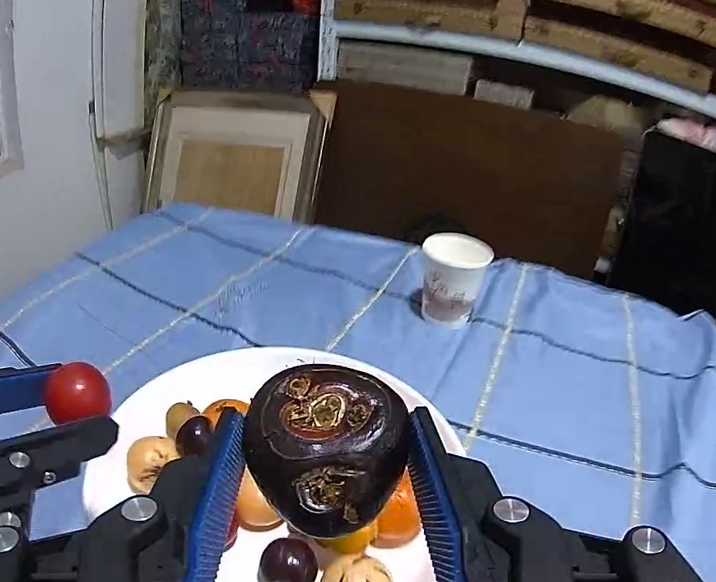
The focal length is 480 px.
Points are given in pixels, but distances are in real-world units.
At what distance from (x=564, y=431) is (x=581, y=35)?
3.532 feet

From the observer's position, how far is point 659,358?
1.582 ft

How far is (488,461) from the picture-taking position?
1.160 ft

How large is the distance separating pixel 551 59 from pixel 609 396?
3.260 ft

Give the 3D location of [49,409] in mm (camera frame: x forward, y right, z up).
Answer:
(156, -122, -47)

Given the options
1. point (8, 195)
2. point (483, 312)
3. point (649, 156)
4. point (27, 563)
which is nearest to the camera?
point (27, 563)

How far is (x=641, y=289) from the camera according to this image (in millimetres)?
1118

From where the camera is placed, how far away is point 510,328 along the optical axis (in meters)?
0.515

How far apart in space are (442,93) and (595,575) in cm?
130.8

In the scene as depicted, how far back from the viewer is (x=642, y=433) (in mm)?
382

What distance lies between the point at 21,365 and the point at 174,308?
18.3 cm

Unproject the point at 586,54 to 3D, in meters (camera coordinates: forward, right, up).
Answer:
(1.023, 0.601, 0.610)

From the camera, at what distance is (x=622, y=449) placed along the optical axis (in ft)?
1.196

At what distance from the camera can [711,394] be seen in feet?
1.325

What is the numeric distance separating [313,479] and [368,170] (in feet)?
4.277

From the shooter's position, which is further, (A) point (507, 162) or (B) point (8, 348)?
(A) point (507, 162)

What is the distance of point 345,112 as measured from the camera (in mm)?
1319

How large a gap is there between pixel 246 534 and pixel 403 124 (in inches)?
47.17

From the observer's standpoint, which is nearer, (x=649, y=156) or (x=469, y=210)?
(x=649, y=156)

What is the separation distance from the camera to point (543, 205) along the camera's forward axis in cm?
120.8

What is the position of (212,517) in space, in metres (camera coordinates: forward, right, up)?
(0.082, -0.028, -0.044)

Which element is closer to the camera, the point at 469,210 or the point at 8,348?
the point at 8,348

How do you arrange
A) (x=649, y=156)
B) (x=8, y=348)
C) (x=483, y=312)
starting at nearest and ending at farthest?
(x=8, y=348) → (x=483, y=312) → (x=649, y=156)
